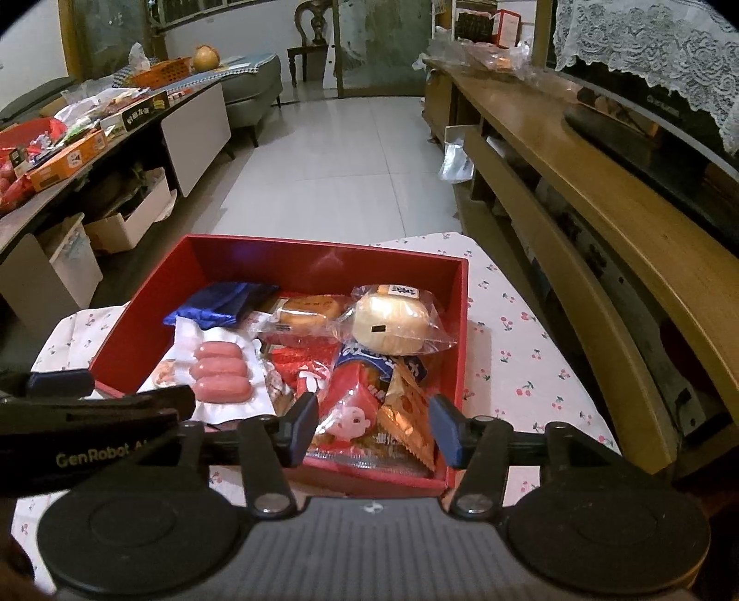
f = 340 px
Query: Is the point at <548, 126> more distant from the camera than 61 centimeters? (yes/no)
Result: No.
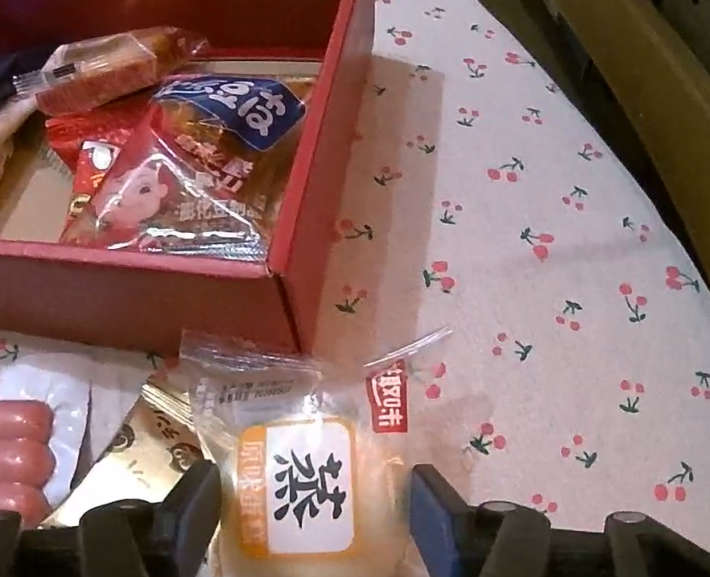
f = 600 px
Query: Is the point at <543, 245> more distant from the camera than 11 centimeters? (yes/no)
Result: Yes.
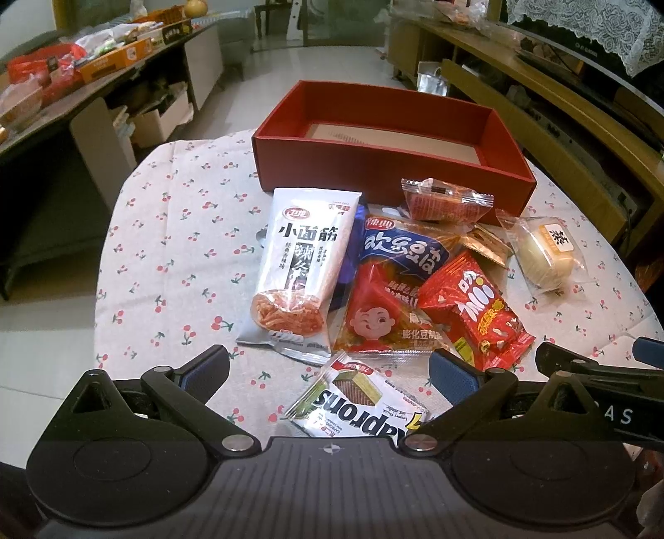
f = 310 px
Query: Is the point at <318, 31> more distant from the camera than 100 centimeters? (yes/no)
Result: Yes.
